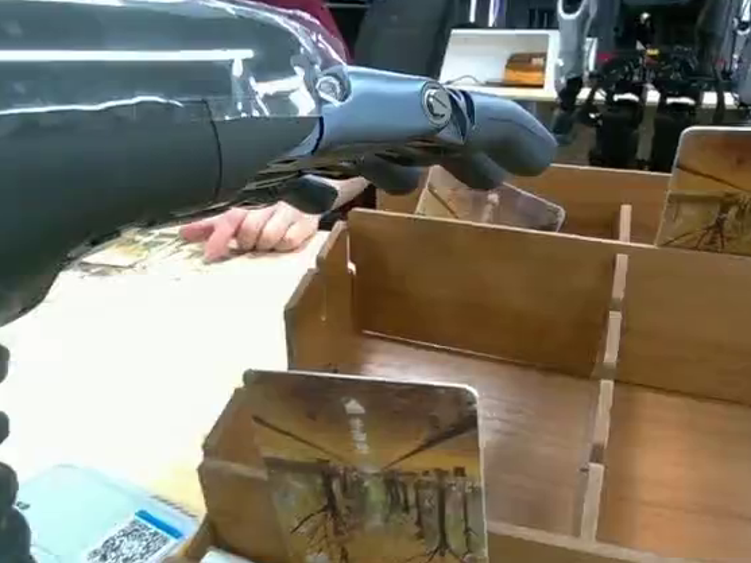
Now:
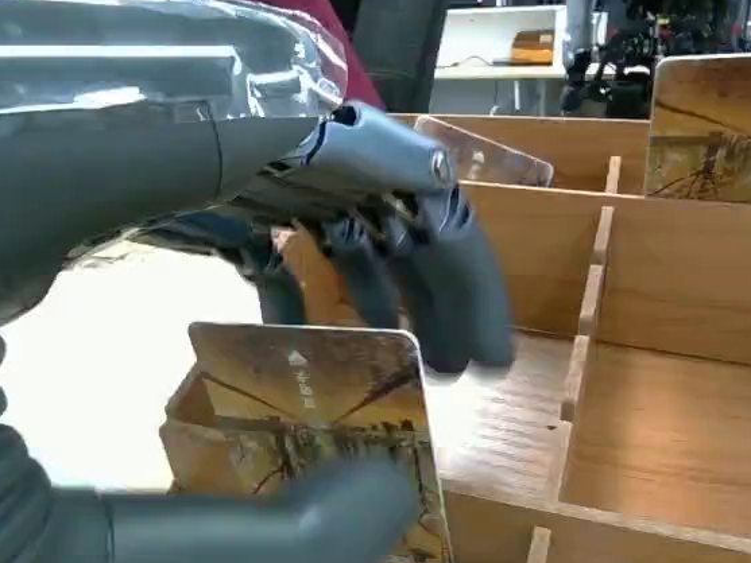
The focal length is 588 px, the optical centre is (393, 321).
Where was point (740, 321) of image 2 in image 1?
[742, 363]
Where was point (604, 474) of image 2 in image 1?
[619, 509]
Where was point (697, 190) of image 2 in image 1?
[706, 242]
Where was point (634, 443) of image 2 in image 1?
[645, 479]
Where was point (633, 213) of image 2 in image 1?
[645, 261]
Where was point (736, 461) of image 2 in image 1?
[740, 496]
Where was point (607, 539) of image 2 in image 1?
out of view
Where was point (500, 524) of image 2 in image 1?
out of view
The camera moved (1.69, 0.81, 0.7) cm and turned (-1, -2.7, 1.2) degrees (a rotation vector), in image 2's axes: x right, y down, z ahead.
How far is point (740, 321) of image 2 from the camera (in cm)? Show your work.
In image 1: (742, 363)
Lens distortion: small
With the camera's turn undone = (742, 363) rotated by (1, 2.7, -1.2) degrees = (781, 346)
Disparity in x = 781 - 740 = 41 px
Pixels from centre = 781 - 393 = 388 px
Depth = (focal length × move right - pixels from centre × move ahead) / disparity = (588 × 1.69 - 388 × 0.7) / 41 = (993.72 - 271.6) / 41 = 722.12 / 41 = 17.6 cm
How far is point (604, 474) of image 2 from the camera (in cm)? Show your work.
In image 1: (619, 509)
Lens distortion: small
With the camera's turn undone = (619, 509) rotated by (1, 2.7, -1.2) degrees = (654, 496)
Disparity in x = 654 - 604 = 50 px
Pixels from centre = 654 - 393 = 261 px
Depth = (focal length × move right - pixels from centre × move ahead) / disparity = (588 × 1.69 - 261 × 0.7) / 50 = (993.72 - 182.7) / 50 = 811.02 / 50 = 16.2 cm
